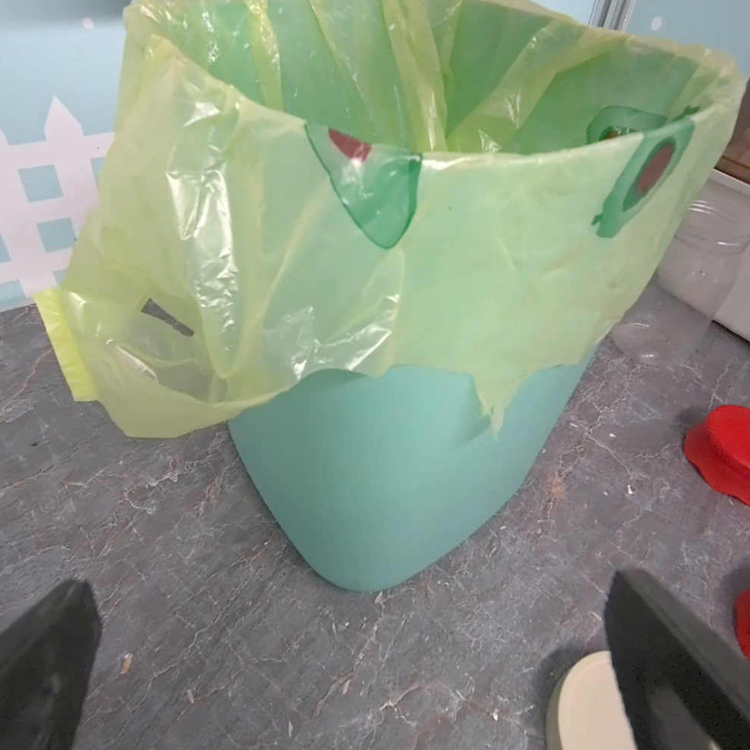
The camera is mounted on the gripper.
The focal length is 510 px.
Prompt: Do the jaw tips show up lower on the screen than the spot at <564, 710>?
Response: no

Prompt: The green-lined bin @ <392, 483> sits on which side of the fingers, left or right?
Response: right

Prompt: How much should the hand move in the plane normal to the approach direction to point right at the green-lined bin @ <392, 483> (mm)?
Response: 19 millimeters right and 63 millimeters down

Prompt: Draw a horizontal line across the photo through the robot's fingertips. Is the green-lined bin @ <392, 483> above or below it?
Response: above

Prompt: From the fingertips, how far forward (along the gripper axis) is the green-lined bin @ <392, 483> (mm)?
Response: about 100 millimeters

